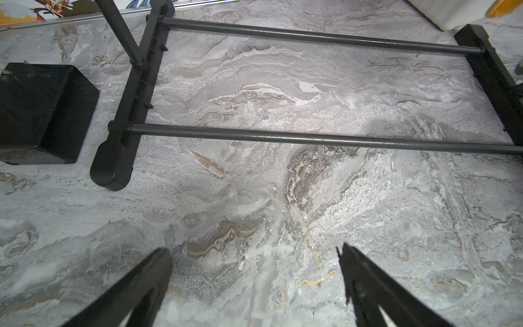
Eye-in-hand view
the black block L/R of the fingertips ... Left
end effector approach offset of the black block ... 12.2 cm
gripper-frame vertical shift to the black block ... 3.8 cm up
